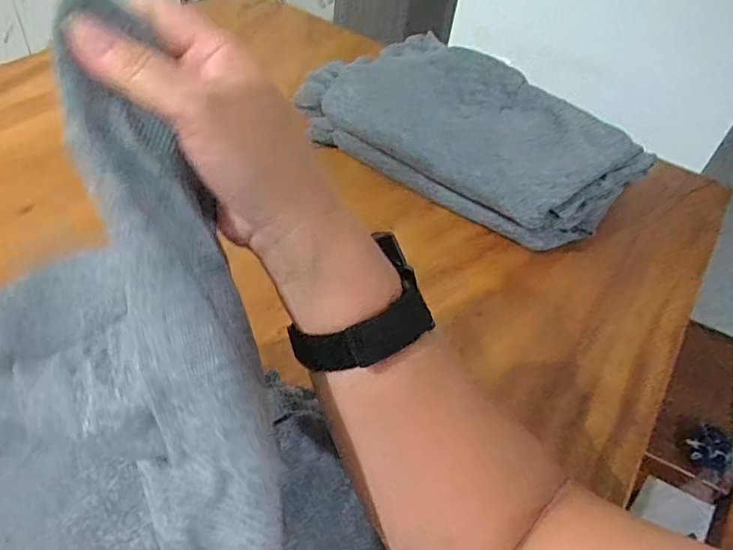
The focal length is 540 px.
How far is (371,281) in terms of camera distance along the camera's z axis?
244 mm

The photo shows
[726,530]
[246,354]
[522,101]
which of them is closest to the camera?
[246,354]

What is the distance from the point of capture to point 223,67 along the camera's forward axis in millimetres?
227

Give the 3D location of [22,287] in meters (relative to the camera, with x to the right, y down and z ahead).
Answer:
(-0.191, 0.007, 0.301)

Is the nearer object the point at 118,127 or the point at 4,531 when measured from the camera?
the point at 118,127

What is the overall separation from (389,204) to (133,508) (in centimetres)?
35.0

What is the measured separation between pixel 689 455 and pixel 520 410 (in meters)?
0.40

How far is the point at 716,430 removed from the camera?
0.66 m

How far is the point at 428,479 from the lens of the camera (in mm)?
261

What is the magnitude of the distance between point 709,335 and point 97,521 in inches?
30.12

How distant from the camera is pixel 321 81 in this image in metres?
0.61

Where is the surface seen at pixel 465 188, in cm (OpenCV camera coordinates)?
(9.4, -8.2, 51.6)

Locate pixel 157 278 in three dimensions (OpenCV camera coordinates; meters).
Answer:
(-0.081, 0.001, 0.210)

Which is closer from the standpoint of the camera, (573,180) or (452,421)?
(452,421)

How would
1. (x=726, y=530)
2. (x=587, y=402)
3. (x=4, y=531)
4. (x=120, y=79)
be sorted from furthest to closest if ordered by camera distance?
1. (x=726, y=530)
2. (x=587, y=402)
3. (x=4, y=531)
4. (x=120, y=79)

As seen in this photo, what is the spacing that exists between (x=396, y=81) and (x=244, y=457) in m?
0.48

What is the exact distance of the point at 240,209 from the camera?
9.19 inches

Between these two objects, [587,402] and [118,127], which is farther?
[587,402]

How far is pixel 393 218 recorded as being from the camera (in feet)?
1.77

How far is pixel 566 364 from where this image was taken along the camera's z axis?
1.414 ft

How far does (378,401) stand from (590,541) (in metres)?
0.11

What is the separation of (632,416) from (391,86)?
0.40 metres

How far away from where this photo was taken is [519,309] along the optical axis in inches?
18.96
